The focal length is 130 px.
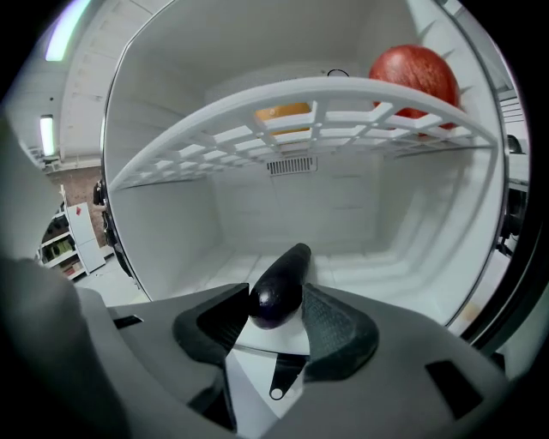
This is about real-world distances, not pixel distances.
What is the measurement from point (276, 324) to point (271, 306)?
0.020 m

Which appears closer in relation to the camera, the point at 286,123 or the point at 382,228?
the point at 286,123

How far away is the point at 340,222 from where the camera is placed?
0.769 ft

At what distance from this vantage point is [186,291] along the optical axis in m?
0.156

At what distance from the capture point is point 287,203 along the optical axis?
0.246m

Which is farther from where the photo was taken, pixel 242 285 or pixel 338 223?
pixel 338 223

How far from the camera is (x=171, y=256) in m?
0.163

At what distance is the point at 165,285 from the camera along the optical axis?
143mm

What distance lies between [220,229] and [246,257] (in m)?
0.098

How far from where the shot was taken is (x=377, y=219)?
0.217 m

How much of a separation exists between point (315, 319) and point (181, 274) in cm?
20.3

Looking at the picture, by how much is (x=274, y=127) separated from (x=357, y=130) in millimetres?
63

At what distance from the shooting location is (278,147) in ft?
0.365

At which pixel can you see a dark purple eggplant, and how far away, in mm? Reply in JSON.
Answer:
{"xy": [280, 285], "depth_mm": 107}

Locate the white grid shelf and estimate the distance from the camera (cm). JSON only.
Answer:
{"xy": [299, 119], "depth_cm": 6.4}

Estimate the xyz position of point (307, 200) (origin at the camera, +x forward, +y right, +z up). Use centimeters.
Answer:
(23.7, 6.0, 3.7)

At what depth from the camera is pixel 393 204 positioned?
17.2 cm

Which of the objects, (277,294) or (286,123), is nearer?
(286,123)

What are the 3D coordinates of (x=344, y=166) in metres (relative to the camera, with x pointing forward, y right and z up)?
(0.208, 0.124, 0.095)
